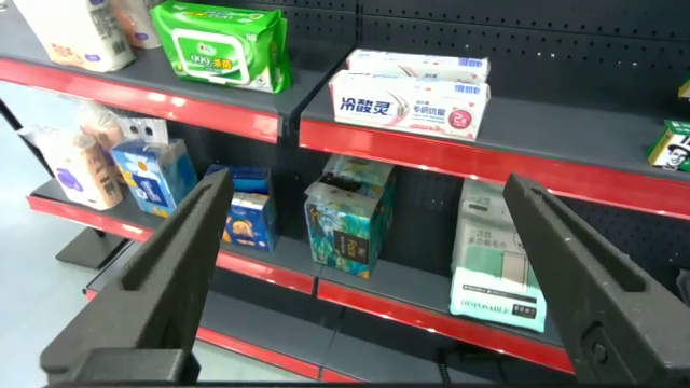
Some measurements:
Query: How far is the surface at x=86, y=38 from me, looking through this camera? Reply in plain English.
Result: Somewhere near 52.9 cm.
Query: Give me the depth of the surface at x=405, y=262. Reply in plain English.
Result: Roughly 74.9 cm.
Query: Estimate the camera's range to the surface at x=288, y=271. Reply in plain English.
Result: Depth: 72.0 cm.
